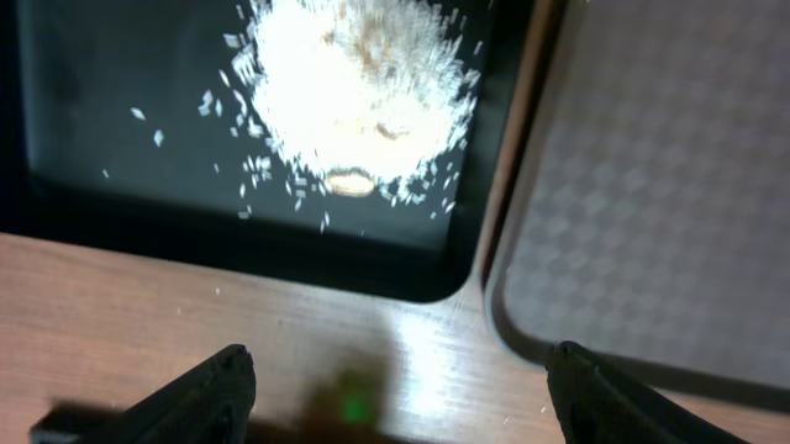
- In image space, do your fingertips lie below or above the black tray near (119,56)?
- The fingertips appear below the black tray near (119,56) in the photo.
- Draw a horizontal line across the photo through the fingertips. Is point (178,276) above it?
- Yes.
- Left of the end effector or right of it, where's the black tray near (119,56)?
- My answer: left.
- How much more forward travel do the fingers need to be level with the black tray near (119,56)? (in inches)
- 6.4 in ahead.
